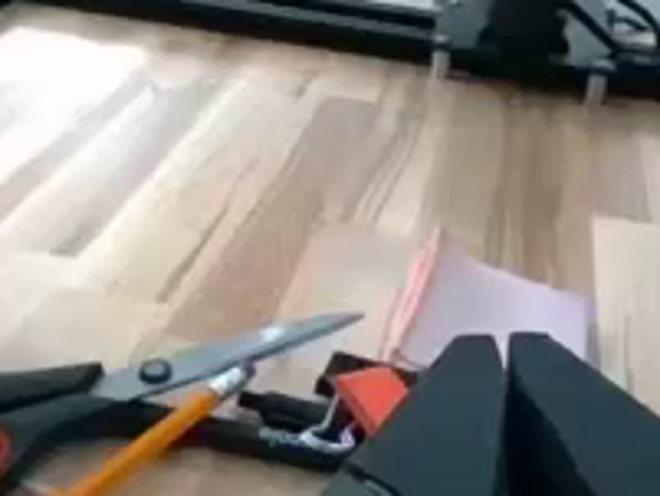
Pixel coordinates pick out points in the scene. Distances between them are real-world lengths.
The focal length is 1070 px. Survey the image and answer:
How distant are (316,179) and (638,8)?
314 millimetres

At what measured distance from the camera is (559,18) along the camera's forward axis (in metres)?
0.72

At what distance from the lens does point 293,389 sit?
0.39 m

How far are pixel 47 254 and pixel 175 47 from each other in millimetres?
289

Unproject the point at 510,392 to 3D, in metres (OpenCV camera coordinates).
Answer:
(0.016, 0.012, 0.091)

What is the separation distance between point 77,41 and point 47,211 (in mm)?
249

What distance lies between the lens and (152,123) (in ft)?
1.96

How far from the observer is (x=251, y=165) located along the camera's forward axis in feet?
1.84

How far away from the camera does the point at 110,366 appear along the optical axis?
0.39m

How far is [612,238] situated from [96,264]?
0.25 meters

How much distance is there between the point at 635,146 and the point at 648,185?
0.190 ft

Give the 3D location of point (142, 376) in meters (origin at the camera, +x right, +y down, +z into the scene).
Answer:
(-0.062, 0.043, 0.365)

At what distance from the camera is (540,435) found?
84 millimetres

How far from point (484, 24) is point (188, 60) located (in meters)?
0.21

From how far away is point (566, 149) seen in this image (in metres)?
0.62

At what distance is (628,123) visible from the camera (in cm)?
67.1

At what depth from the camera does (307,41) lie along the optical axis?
0.75m

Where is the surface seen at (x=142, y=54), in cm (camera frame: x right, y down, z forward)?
(-12.0, -12.6, 69.7)
